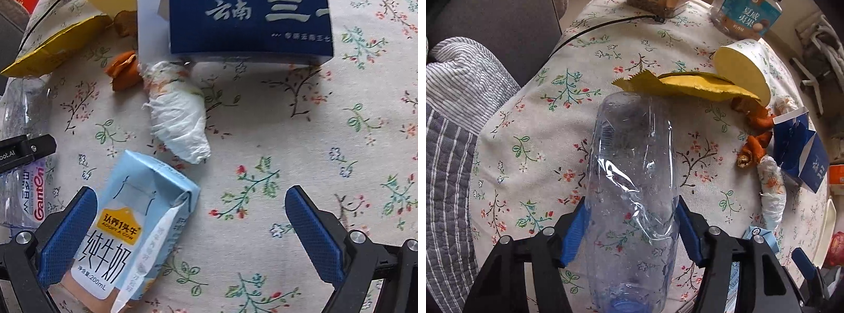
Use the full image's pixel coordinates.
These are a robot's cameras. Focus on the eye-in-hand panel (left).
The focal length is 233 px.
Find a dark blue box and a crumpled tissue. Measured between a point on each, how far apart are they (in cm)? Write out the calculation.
Dark blue box: pixel (248, 14), depth: about 12.7 cm
Crumpled tissue: pixel (181, 112), depth: about 15.1 cm
Difference across the image: about 7.2 cm
Depth difference = 15.1 - 12.7 = 2.4 cm
Total distance = sqrt(difference across the image^2 + depth difference^2) = sqrt(7.2^2 + 2.4^2) = 7.6 cm
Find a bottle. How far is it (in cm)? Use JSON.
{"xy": [23, 123], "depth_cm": 23.0}
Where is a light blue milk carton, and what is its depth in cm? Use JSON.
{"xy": [132, 229], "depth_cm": 13.6}
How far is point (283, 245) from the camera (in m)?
0.129
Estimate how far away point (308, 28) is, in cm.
12.2
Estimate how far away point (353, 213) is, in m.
0.121
